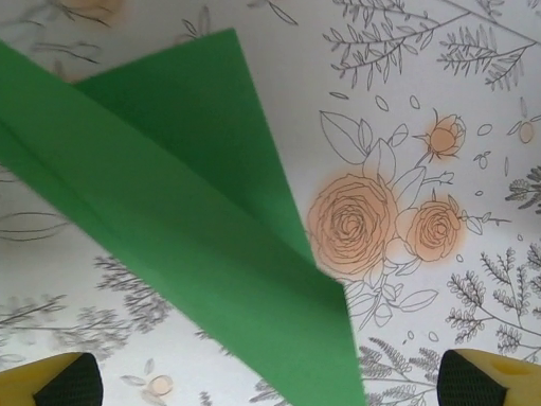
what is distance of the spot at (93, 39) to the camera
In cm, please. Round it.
12cm.
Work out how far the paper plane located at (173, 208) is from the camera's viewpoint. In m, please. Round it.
0.12m.
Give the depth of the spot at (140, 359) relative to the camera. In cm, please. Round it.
13cm.
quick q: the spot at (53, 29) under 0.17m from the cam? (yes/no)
Yes.
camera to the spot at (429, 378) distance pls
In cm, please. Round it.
19cm.
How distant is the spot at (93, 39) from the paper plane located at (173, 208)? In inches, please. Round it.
2in.
